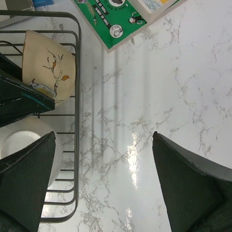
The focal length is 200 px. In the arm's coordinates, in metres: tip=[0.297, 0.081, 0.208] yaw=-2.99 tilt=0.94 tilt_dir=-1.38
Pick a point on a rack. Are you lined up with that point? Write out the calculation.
Rack: pixel (77, 141)
Where the gripper would land if lowered vertically: (109, 130)
Error right in the picture ~ -0.055 m
Error up in the picture ~ -0.018 m
Picture right, in the arm's axes = (cos(yaw), sin(yaw)) = (cos(-2.99), sin(-2.99)) = (-0.989, -0.151)
Picture up, in the arm's axes = (-sin(yaw), cos(yaw)) = (0.151, -0.989)
Move = error right * picture right + error up * picture up = -0.055 * (-0.989, -0.151) + (-0.018) * (0.151, -0.989) = (0.052, 0.026) m
Goal = tip + move = (0.297, 0.081) + (0.052, 0.026) = (0.349, 0.107) m
Distance to move = sqrt(0.052**2 + 0.026**2) = 0.058 m
Lined up (within 0.02 m)? 0.058 >= 0.02, so no
